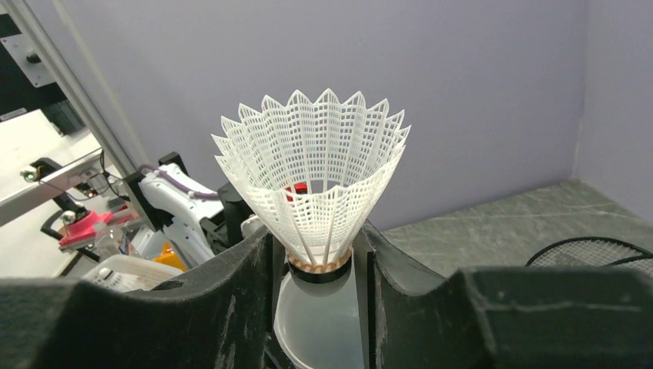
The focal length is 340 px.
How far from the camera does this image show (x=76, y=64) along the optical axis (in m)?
0.664

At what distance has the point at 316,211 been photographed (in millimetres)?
105

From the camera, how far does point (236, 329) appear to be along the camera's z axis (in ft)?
0.251

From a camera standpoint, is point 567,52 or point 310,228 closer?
point 310,228

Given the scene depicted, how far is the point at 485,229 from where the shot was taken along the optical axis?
29.90 inches

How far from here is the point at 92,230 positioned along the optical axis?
4.123 ft

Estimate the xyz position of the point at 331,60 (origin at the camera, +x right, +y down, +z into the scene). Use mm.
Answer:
(-2, -252, 685)

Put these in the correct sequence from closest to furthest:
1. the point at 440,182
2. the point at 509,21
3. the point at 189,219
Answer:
the point at 189,219 < the point at 509,21 < the point at 440,182

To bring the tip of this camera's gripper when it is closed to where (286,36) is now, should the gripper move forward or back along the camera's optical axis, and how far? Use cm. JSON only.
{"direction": "forward", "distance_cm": 51.2}

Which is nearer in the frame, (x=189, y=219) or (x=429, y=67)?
(x=189, y=219)

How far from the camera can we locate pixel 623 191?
696 millimetres

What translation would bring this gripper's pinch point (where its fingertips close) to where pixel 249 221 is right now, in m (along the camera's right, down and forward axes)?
(-0.074, 0.018, 0.169)

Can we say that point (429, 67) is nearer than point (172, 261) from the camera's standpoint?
Yes

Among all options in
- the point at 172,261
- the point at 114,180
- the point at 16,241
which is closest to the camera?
the point at 172,261

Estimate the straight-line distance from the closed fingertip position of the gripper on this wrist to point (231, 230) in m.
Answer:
0.237

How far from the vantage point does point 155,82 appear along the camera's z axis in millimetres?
689

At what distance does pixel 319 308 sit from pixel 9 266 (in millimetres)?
2839

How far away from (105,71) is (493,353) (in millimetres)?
838

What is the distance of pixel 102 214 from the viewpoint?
4.398 ft

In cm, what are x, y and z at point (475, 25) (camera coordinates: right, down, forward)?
(28.8, -31.7, 66.8)

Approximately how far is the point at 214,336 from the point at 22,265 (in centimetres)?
295.2

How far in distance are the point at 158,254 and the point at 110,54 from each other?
0.625m

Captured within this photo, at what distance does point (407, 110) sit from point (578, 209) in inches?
17.17

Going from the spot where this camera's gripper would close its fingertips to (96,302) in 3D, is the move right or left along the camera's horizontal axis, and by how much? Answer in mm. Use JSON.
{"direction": "left", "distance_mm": 20}

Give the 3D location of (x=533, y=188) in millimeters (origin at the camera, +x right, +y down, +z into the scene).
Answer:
(515, 15, 850)

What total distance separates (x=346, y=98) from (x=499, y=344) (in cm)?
72.0

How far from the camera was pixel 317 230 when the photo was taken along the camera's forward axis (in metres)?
0.110
